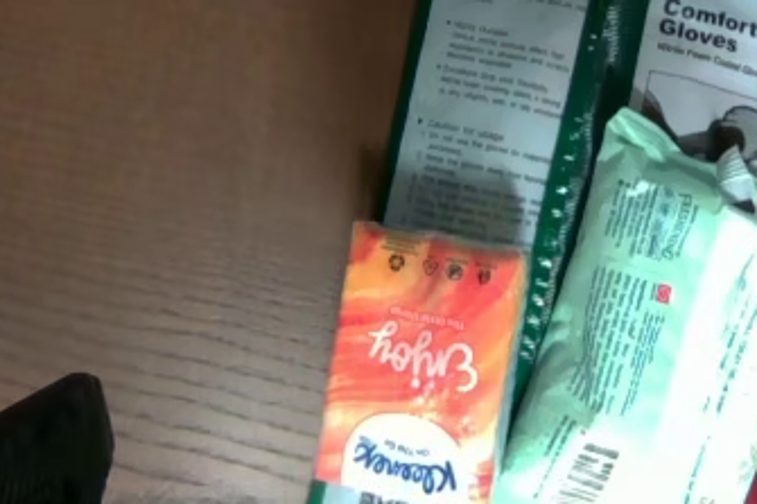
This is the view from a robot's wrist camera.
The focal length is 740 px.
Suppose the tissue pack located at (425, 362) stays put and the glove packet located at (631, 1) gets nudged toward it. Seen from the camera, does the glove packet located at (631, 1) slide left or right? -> Left
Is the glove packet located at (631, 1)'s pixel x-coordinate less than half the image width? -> No
